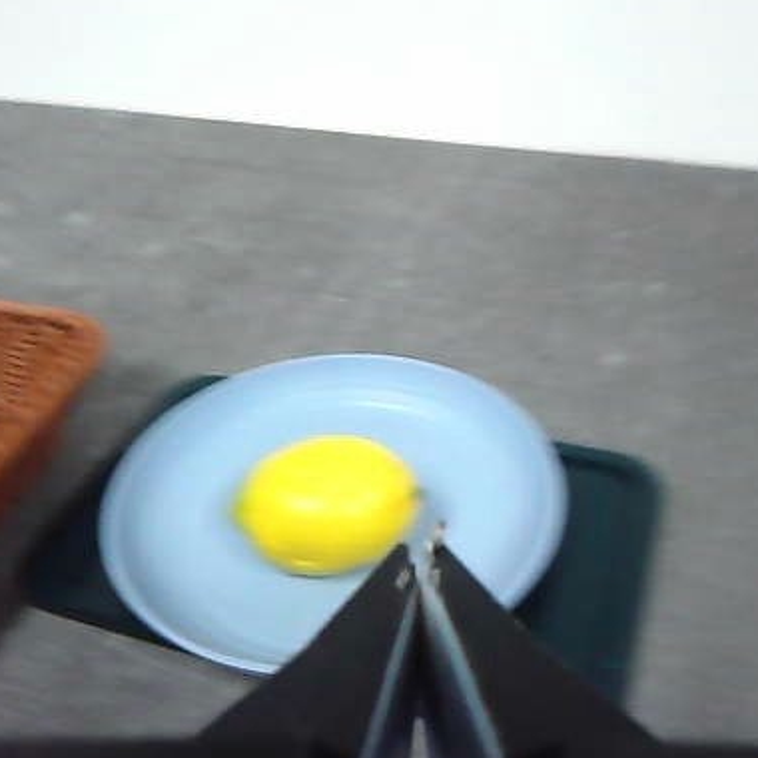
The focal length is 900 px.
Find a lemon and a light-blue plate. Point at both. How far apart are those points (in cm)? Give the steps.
Lemon: pixel (330, 501), depth: about 36.0 cm
Light-blue plate: pixel (178, 561), depth: about 39.2 cm
Offset across the image: about 7.5 cm
Depth offset = 39.2 - 36.0 = 3.2 cm
Straight-line distance = sqrt(offset across the image^2 + depth offset^2) = sqrt(7.5^2 + 3.2^2) = 8.2 cm
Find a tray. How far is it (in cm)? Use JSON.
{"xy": [583, 607], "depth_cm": 38.3}
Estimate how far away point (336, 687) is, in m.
0.088
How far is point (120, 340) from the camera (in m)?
0.554
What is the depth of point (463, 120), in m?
0.764
